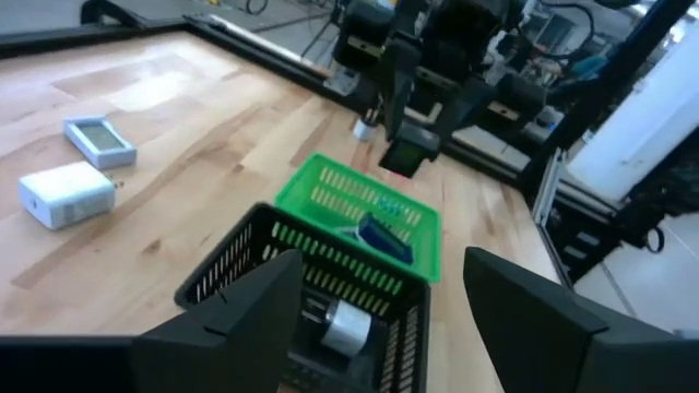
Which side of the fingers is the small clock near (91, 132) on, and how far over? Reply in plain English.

Looks like 255 millimetres left.

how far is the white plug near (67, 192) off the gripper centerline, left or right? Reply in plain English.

212 millimetres left, roughly.

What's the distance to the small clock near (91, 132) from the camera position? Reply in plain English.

The camera is 326 millimetres from the small clock near (91, 132).

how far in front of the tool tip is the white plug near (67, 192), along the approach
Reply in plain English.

Something like 136 millimetres.

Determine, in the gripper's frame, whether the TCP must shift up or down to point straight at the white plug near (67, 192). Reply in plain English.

In the end effector's frame, pointing straight at the white plug near (67, 192) requires the gripper to move down.

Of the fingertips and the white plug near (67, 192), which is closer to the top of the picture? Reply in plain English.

The white plug near (67, 192) is closer to the top edge than the fingertips.

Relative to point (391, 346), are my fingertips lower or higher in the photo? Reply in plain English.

The fingertips are higher in the photo.

